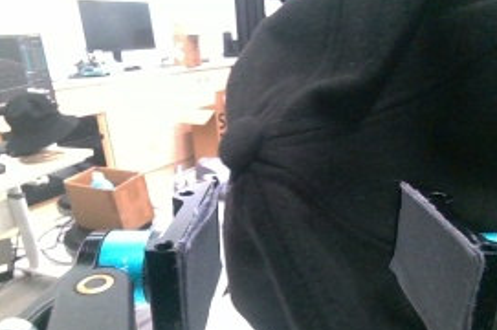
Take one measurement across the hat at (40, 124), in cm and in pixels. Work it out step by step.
Physical span: about 19.3 cm
Edges: (37, 94), (43, 147)
Apparent span = sqrt((43 - 37)^2 + (147 - 94)^2) = 53 px
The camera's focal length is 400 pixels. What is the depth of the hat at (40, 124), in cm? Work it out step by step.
Distance from the camera = focal length * physical span / apparent span = 400 * 19.3 / 53 = 145.7 cm
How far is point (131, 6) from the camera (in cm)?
308.6
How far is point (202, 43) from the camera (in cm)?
370.5
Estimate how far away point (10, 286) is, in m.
1.847
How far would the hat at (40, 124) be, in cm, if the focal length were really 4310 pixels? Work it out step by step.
Distance from the camera = focal length * physical span / apparent span = 4310 * 19.3 / 53 = 1569.5 cm
